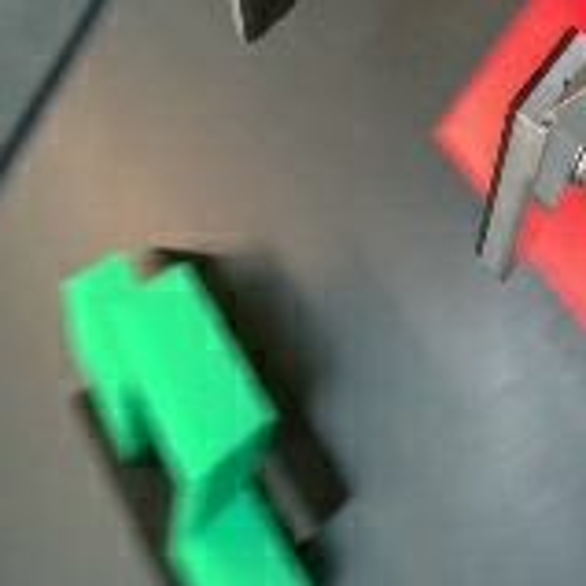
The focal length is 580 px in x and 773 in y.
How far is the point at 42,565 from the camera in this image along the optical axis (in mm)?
370

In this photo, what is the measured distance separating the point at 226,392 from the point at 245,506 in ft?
0.190

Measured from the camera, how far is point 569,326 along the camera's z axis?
235mm

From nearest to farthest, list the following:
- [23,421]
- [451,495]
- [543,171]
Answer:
[543,171]
[451,495]
[23,421]

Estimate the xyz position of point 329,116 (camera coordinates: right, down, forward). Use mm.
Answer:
(19, -67, 286)

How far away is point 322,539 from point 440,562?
0.190 ft

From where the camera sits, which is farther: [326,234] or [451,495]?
[326,234]

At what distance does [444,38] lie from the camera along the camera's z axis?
25.9 centimetres

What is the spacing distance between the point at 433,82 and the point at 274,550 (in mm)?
173

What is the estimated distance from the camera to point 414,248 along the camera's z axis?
0.266 meters

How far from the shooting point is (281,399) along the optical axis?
0.278 metres

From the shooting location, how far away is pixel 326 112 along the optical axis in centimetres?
28.7

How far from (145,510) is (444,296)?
164 mm

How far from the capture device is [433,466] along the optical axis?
26.1 cm

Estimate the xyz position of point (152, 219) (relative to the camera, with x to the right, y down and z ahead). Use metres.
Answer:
(-0.079, -0.032, 0.335)

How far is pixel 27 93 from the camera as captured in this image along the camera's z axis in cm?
37.0

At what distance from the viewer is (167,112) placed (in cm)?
33.1

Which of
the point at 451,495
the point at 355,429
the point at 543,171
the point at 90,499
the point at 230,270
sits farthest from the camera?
the point at 90,499

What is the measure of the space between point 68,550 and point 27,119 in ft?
0.668

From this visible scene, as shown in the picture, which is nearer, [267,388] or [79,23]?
[267,388]

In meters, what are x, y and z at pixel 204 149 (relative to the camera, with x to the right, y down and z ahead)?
(-0.048, -0.060, 0.320)

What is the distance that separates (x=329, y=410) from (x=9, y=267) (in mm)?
233

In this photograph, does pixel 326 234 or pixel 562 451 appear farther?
pixel 326 234
